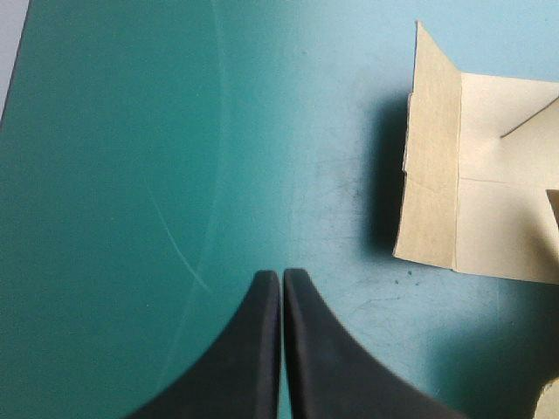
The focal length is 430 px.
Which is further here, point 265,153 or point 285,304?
point 265,153

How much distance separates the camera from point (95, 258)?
36.6 centimetres

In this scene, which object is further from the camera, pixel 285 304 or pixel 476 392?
pixel 476 392

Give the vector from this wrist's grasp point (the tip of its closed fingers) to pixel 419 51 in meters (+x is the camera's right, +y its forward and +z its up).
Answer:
(0.101, 0.191, 0.130)

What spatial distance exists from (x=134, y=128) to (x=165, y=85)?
49mm

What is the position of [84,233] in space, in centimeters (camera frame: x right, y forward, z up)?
(-16.3, 37.0, -3.9)

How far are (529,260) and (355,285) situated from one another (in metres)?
0.145

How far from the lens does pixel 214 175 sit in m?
0.378

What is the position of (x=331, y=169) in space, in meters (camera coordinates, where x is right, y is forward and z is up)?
(0.049, 0.379, 0.016)

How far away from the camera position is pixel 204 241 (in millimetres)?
367

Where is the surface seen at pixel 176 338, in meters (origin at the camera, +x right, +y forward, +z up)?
(-0.080, 0.352, -0.122)

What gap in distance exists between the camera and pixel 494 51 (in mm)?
399

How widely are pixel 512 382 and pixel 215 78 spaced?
14.00 inches

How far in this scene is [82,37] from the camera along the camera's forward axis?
0.406 meters

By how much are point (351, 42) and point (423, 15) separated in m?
0.073

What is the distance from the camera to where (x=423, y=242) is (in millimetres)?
328

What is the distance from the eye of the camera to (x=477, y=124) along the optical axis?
38.5 centimetres

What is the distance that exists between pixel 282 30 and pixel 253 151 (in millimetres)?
120

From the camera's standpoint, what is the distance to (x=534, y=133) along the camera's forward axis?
383 mm

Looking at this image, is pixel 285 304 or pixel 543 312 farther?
pixel 543 312

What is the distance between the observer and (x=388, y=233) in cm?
36.8

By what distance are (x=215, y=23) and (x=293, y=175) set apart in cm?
16.4

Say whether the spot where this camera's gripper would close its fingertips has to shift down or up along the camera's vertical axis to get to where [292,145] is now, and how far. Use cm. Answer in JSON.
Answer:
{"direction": "up", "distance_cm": 7.0}

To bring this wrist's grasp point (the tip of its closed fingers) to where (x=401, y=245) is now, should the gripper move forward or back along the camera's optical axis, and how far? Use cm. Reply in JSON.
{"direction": "forward", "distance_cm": 17.5}

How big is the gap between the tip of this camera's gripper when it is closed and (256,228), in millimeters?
250
